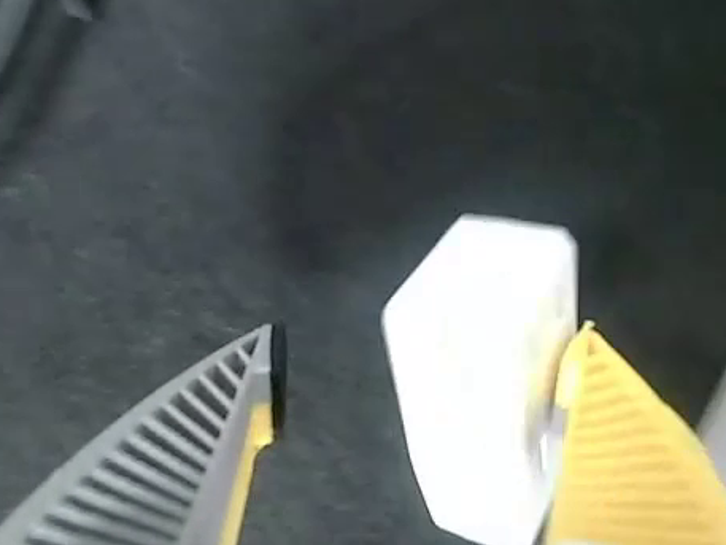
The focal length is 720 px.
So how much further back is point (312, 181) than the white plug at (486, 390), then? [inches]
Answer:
around 1 inch
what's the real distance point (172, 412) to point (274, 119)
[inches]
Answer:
around 2 inches
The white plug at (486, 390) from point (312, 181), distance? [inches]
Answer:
around 2 inches
